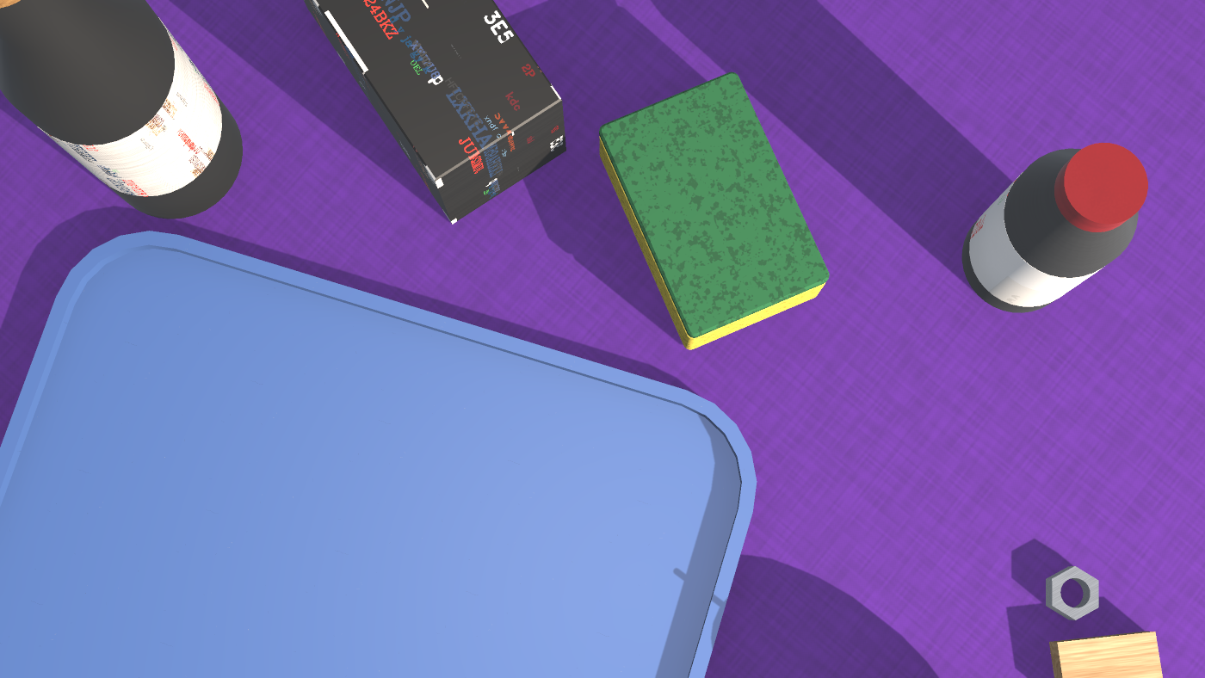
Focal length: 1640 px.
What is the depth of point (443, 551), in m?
0.686
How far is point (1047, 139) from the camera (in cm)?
71.8
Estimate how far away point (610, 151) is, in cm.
67.8
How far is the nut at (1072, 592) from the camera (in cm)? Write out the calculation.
Real size: about 2.2 cm
Edge pixels: (1072, 566), (1072, 619)
Size in the image = 619 - 566 = 53 px
Distance = focal length * real size / size in the image = 1640 * 2.2 / 53 = 68.1 cm
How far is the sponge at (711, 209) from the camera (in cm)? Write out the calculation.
Real size: about 10.0 cm
Edge pixels: (663, 99), (760, 319)
Size in the image = sqrt((760 - 663)^2 + (319 - 99)^2) = 240 px
Distance = focal length * real size / size in the image = 1640 * 10.0 / 240 = 68.3 cm
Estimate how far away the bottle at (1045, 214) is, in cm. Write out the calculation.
Real size: about 4.6 cm
Edge pixels: (1013, 182), (1100, 269)
Size in the image = sqrt((1100 - 1013)^2 + (269 - 182)^2) = 123 px
Distance = focal length * real size / size in the image = 1640 * 4.6 / 123 = 61.3 cm
